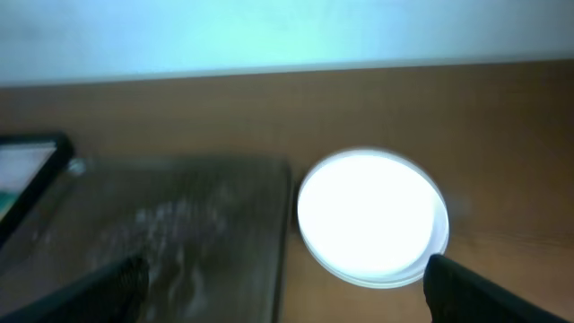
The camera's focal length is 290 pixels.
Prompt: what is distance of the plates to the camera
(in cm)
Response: The scene depth at the plates is 39.2 cm.

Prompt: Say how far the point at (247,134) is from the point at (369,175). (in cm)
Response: The distance of the point at (247,134) from the point at (369,175) is about 23.7 cm.

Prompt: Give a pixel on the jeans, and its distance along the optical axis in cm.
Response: I can't see the jeans here.

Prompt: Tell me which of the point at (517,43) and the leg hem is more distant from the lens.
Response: There isn't a leg hem in this view.

